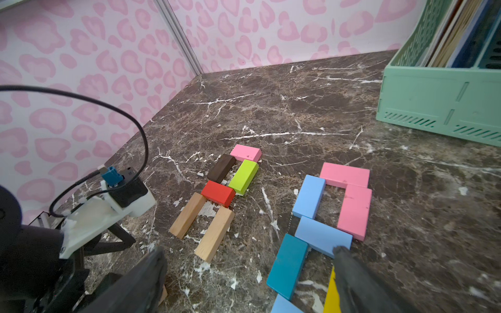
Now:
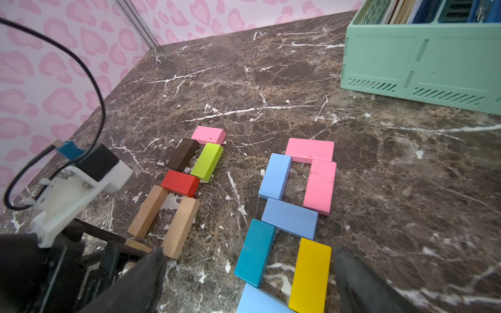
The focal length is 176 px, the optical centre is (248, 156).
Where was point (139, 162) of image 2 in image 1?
[182, 171]
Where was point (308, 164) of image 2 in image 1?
[342, 189]
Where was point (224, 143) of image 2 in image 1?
[259, 161]
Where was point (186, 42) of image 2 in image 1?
[228, 71]
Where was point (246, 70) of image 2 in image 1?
[283, 98]
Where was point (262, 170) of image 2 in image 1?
[296, 190]
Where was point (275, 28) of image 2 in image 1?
[311, 63]
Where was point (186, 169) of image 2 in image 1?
[223, 181]
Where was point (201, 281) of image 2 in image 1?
[233, 287]
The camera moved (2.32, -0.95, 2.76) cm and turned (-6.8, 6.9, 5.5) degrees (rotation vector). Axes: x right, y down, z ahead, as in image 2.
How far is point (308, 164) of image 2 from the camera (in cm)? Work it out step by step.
In image 1: (342, 189)
Lens distortion: small
Without the rotation = (342, 189) rotated by (6.8, -6.9, -5.5) degrees = (317, 159)
Parallax in x = 317 − 308 = 9 px, too small to triangulate
Estimated depth ≈ 24.5 cm
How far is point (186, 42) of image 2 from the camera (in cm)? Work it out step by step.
In image 1: (228, 71)
Lens distortion: small, but non-square pixels can throw off triangulation
Estimated depth ≈ 61.7 cm
